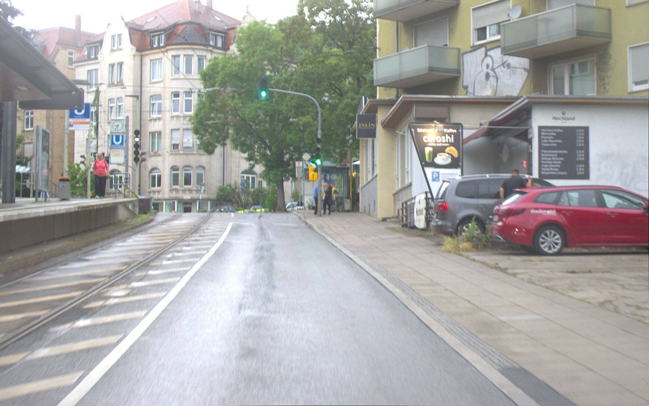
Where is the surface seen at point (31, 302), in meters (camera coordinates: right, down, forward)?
(-3.49, 1.23, 13.90)

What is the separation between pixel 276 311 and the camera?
13.6 metres

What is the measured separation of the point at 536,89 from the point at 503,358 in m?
31.7

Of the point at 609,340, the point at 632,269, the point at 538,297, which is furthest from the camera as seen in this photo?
the point at 632,269

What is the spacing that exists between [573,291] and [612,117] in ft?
60.6

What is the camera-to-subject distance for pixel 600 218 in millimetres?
23551

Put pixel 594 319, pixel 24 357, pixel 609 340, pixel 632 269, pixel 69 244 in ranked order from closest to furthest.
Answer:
pixel 24 357 < pixel 609 340 < pixel 594 319 < pixel 632 269 < pixel 69 244

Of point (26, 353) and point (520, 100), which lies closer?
point (26, 353)

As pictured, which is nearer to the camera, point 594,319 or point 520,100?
point 594,319

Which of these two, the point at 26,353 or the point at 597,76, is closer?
the point at 26,353

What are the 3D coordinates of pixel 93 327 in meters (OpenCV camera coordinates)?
(-2.33, 1.30, 11.78)

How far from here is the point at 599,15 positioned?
36943mm

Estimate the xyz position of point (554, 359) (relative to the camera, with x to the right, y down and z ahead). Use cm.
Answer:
(201, 138, 1004)

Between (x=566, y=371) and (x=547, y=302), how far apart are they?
17.5 feet

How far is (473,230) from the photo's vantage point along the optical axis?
27164 mm

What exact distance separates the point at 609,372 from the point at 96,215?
84.7ft

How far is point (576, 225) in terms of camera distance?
2357 centimetres

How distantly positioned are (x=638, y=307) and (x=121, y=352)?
647 cm

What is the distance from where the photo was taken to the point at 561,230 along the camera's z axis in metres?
23.6

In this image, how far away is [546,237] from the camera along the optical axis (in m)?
23.5

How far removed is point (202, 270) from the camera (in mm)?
19317

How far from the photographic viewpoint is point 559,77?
3990 cm

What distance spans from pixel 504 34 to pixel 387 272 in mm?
24842
